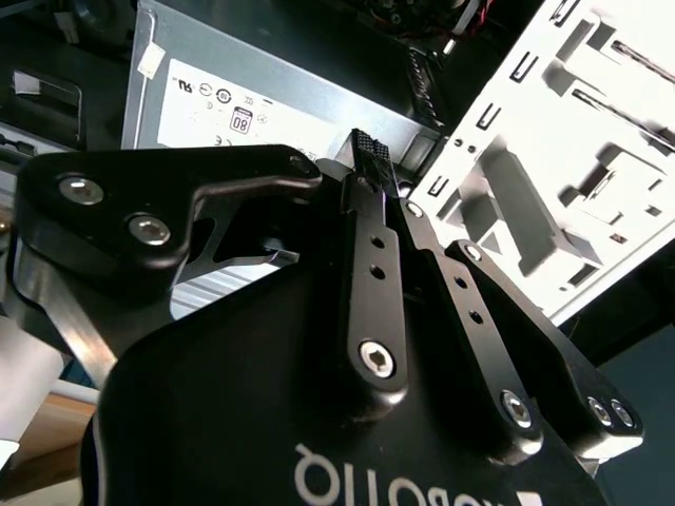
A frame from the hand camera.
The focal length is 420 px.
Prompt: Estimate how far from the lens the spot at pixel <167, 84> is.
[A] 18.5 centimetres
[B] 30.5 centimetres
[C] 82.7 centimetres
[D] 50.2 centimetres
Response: [A] 18.5 centimetres

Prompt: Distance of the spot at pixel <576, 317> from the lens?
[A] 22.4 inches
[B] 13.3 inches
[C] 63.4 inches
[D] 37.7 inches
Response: [C] 63.4 inches

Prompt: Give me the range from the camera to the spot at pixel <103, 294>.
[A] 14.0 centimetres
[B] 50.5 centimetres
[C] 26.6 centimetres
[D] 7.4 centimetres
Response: [D] 7.4 centimetres

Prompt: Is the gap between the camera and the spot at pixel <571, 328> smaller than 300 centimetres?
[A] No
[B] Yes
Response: [B] Yes

